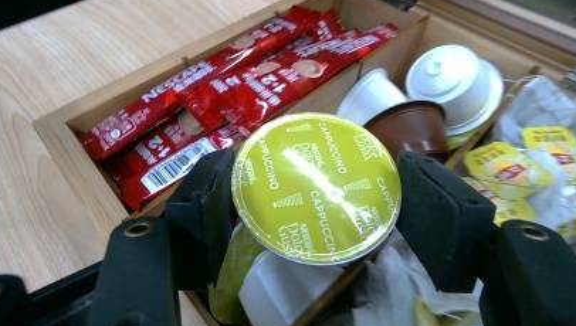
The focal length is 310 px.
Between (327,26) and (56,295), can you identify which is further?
(327,26)

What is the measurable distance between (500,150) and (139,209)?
6.81 inches

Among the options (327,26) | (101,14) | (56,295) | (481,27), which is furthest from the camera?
(101,14)

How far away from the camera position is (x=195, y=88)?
0.154 meters

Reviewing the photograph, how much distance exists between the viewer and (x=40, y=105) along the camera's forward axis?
0.839 feet

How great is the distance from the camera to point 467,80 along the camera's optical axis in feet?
0.528

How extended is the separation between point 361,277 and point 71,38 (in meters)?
0.351

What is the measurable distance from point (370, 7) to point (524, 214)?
6.51 inches

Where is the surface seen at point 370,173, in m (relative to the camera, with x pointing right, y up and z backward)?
(0.023, -0.003, -0.085)

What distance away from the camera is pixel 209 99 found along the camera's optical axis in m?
0.149

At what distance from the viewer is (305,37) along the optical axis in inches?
7.75

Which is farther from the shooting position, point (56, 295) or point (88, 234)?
point (88, 234)

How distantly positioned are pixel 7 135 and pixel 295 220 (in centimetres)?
27.3

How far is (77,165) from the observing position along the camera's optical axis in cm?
13.3

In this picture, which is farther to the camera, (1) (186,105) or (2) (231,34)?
(2) (231,34)

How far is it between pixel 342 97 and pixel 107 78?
8.58 inches

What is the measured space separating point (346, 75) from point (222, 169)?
11.0 centimetres

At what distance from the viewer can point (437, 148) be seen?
0.504 feet

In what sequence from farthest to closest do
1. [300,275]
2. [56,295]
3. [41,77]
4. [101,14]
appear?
1. [101,14]
2. [41,77]
3. [300,275]
4. [56,295]

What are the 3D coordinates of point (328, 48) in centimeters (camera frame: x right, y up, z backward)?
(2.4, 6.6, -17.9)

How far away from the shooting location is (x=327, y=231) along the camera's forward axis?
0.077m

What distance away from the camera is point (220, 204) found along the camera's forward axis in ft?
0.262

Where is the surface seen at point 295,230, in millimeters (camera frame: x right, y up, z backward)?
(2, -17, -76)
